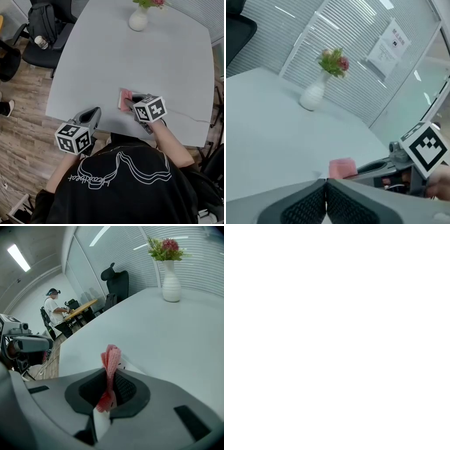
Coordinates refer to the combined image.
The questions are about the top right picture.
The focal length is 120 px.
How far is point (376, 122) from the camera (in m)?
1.437
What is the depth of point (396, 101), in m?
1.366
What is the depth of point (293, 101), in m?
0.575
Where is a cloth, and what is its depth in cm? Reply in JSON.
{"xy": [342, 166], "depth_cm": 22.5}
